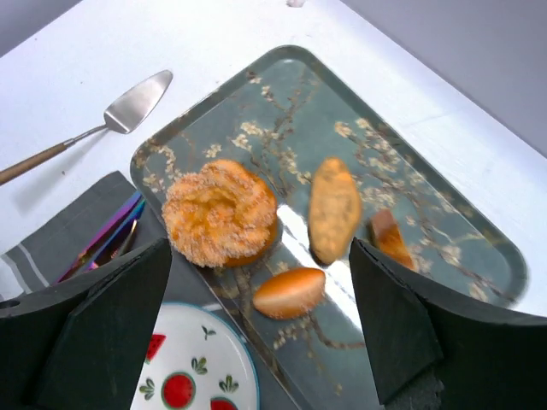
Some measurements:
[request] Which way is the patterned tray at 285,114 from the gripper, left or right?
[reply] right
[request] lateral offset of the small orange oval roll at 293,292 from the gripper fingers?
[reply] 2.6 centimeters to the right
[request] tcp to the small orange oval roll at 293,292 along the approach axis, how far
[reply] about 7.2 centimeters
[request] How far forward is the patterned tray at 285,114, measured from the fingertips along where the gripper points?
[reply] about 31.4 centimeters
